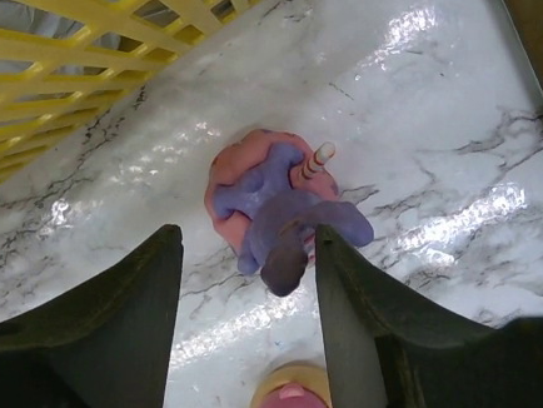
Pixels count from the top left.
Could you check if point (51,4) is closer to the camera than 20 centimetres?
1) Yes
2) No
1)
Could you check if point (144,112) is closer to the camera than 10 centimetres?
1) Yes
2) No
2)
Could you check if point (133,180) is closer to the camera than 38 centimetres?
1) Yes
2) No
1)
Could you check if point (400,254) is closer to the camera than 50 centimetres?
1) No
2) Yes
2)
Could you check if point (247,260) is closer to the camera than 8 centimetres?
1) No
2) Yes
1)
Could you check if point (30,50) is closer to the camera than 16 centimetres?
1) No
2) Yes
2)
